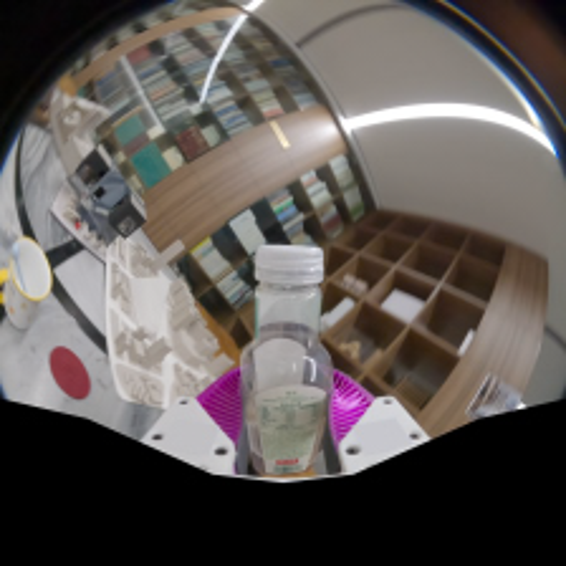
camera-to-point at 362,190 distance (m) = 2.84
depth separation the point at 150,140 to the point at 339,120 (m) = 0.77
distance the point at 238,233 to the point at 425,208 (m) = 2.36
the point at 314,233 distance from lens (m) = 3.01
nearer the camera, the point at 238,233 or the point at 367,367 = point at 367,367
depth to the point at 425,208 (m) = 2.30
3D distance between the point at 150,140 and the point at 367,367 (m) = 2.74
